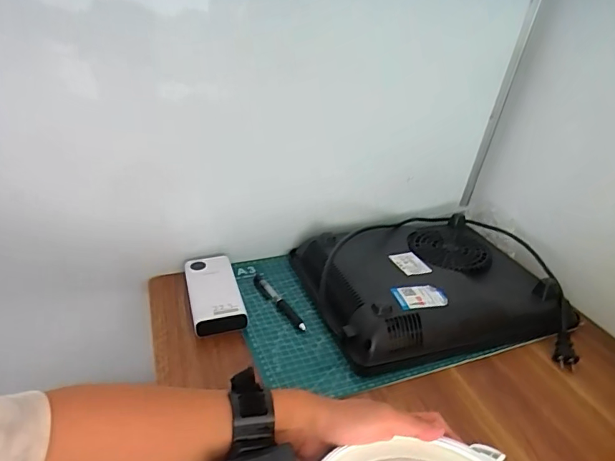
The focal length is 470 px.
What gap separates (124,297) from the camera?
74.1cm

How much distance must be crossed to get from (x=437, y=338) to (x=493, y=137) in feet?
1.330

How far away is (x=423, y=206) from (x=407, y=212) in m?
0.032

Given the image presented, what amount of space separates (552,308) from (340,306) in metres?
0.287

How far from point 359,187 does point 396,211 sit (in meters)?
0.123

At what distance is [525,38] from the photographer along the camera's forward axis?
0.703m

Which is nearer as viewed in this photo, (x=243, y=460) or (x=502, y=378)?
(x=243, y=460)

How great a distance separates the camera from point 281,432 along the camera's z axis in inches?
15.76

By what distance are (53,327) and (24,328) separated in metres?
0.042

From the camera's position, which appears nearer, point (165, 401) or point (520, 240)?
point (165, 401)

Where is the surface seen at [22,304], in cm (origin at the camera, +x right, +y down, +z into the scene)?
(-44.7, 11.6, 73.7)

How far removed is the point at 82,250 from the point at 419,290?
0.500 meters

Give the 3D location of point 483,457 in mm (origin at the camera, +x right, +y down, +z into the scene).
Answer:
(152, 196, 406)

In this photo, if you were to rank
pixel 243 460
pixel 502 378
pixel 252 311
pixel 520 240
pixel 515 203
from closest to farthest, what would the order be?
pixel 243 460 → pixel 502 378 → pixel 252 311 → pixel 520 240 → pixel 515 203

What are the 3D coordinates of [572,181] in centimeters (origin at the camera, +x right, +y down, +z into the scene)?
(51.3, -9.5, 91.0)

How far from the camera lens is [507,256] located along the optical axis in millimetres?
780

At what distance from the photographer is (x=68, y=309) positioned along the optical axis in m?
0.750

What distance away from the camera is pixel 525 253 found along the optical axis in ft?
2.536

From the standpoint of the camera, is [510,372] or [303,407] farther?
[510,372]

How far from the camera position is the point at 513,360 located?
0.593m

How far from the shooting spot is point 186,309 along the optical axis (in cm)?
61.9

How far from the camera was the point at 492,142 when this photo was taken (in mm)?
813

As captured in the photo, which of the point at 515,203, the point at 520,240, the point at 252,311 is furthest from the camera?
the point at 515,203
